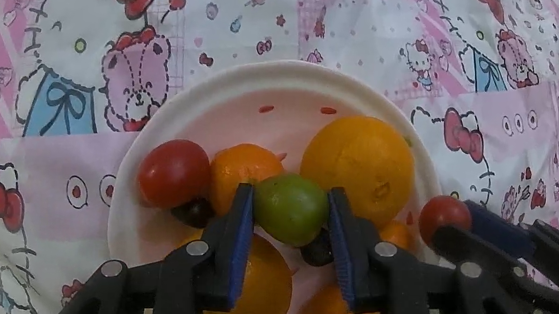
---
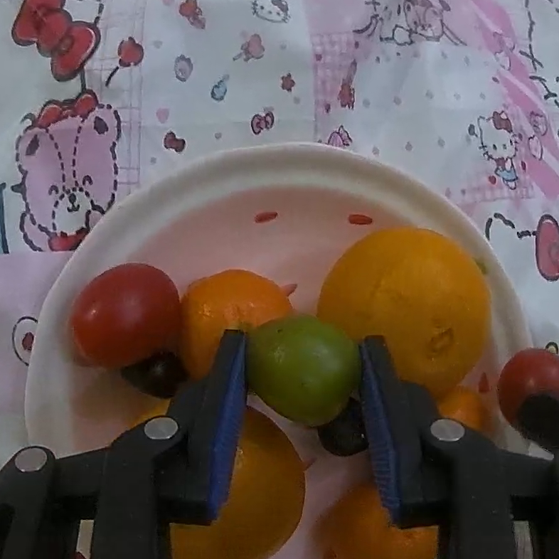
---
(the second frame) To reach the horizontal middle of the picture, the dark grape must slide right.
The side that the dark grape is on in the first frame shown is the left.
